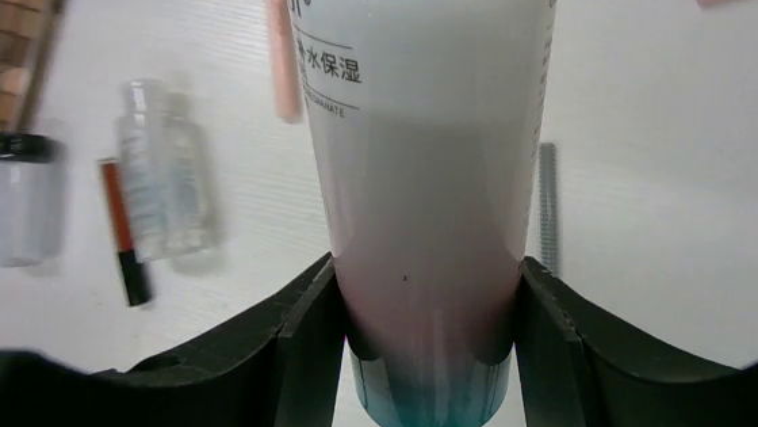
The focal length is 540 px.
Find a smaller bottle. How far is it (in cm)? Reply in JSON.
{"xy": [160, 175], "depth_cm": 36.6}
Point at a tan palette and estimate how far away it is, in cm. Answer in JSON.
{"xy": [31, 2], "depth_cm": 37.6}
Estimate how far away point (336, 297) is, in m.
0.126
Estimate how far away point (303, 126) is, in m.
0.352
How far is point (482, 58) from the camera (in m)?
0.080
